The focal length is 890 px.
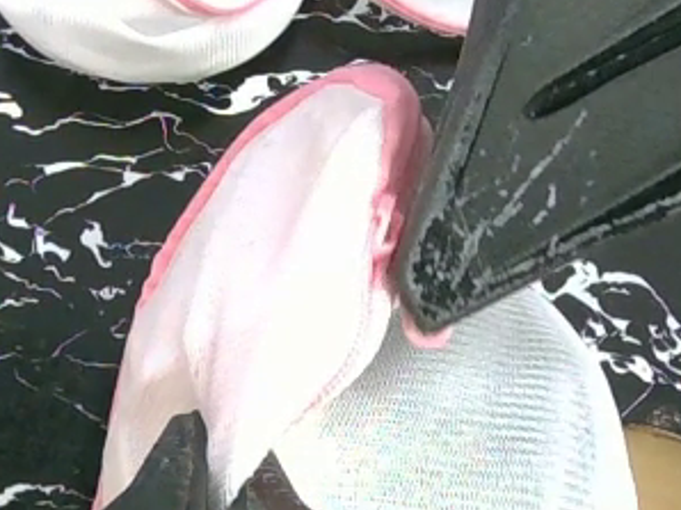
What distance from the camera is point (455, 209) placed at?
0.138 meters

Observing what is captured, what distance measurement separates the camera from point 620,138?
5.39 inches

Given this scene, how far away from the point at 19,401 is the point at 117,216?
0.298 feet

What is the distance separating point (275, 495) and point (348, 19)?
37.2 centimetres

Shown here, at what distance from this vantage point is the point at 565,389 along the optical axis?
191 millimetres

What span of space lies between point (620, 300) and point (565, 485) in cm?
22.5

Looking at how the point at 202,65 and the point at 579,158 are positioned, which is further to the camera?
the point at 202,65

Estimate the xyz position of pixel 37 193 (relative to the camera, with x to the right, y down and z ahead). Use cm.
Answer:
(-13.0, -2.7, 37.6)

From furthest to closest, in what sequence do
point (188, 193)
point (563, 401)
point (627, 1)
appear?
point (188, 193)
point (563, 401)
point (627, 1)

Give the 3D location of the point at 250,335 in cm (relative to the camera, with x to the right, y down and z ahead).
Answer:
(-1.4, 1.2, 13.3)

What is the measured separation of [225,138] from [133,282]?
0.083 metres

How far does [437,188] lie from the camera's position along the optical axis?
0.449 ft

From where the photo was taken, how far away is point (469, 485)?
17.6 centimetres

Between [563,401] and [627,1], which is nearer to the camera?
[627,1]

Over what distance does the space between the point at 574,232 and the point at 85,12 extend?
0.906 ft

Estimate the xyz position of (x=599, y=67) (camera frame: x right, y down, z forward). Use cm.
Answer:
(3.6, -2.6, 13.3)

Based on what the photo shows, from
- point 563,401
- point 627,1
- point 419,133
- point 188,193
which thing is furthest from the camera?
point 188,193

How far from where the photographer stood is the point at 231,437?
0.114 meters

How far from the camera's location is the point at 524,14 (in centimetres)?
12.9

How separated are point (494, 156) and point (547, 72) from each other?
14mm

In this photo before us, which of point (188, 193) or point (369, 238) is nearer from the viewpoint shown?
point (369, 238)

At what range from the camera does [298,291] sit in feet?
0.440

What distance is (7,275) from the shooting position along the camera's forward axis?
1.165 feet
